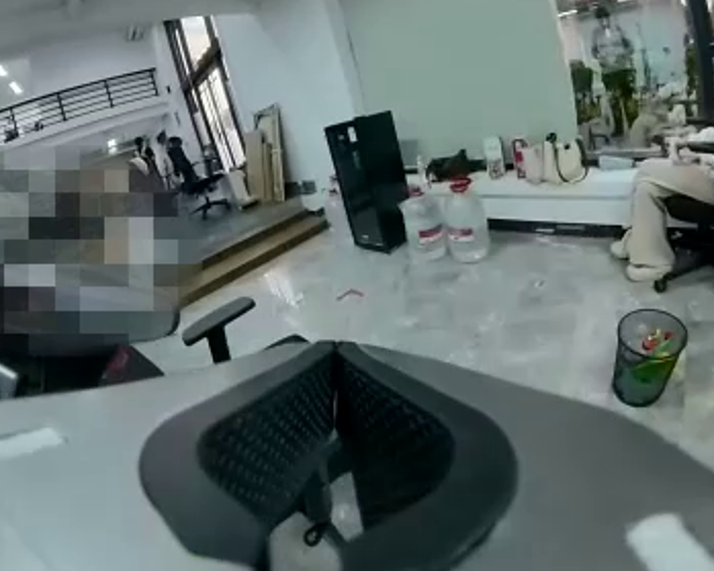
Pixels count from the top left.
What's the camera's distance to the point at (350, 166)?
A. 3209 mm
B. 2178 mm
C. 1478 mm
B
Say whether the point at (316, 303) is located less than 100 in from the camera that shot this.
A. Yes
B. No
A
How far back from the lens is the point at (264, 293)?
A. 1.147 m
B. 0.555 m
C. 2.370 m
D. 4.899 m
C
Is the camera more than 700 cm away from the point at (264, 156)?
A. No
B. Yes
A
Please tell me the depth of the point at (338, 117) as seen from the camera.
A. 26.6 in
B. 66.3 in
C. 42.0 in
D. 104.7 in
D
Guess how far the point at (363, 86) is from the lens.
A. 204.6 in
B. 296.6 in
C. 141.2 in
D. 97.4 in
D
